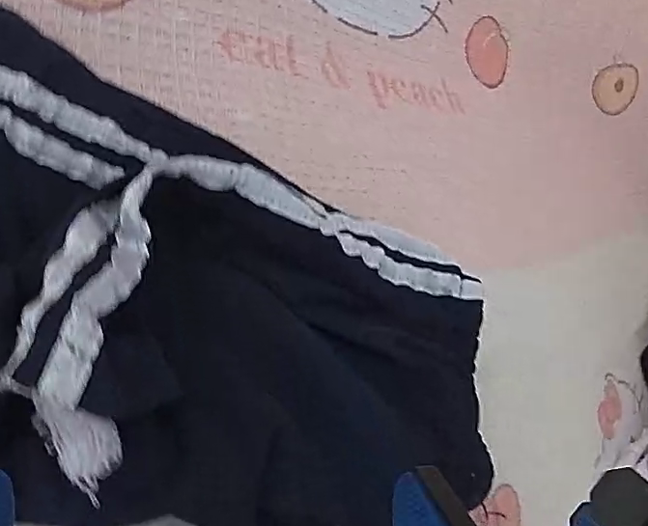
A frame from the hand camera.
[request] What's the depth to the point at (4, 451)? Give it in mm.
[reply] 152 mm
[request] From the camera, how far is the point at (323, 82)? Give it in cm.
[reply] 32.6 cm
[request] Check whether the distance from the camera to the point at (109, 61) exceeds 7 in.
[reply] yes
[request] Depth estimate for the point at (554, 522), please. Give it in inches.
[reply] 12.3 in
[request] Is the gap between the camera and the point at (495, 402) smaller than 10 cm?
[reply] no
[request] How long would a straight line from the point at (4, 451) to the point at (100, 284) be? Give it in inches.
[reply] 2.3 in
